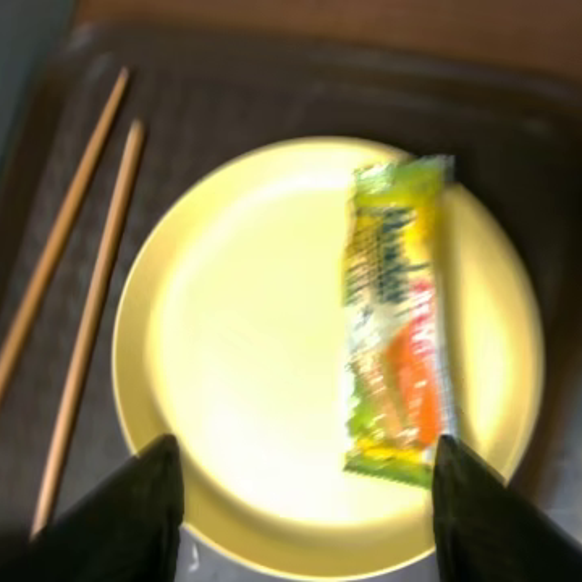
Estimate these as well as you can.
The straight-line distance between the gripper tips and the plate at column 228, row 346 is 6.4 in.
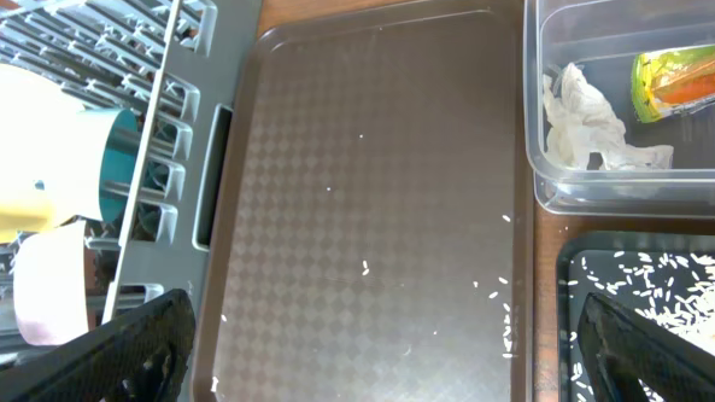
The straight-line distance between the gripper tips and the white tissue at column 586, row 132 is 9.6 in.
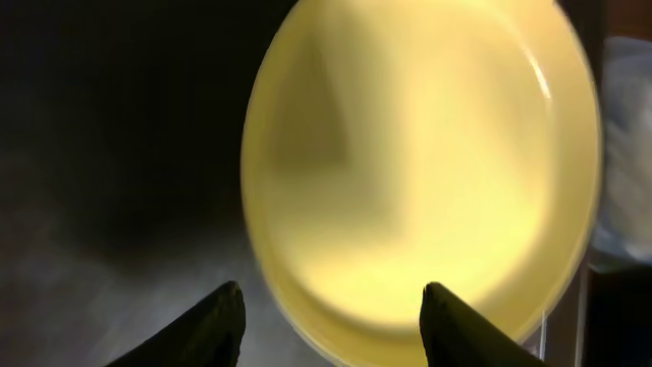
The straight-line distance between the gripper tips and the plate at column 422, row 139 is 3.7 in.
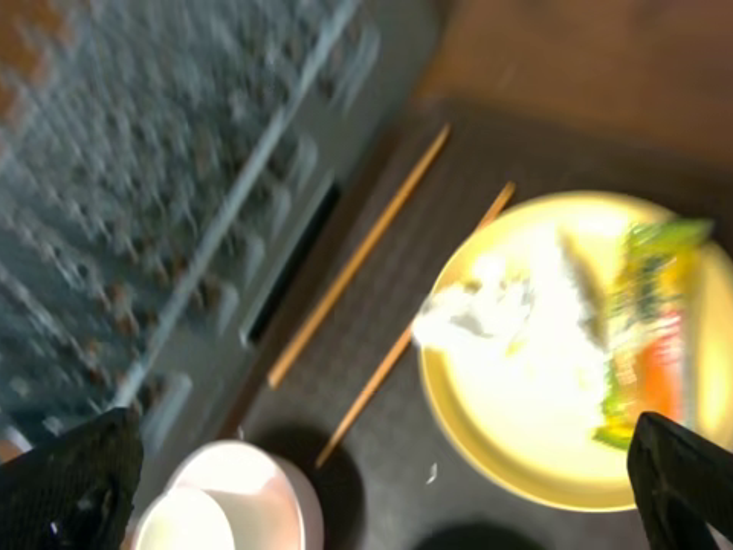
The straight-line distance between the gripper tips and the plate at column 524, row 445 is 9.4 in.
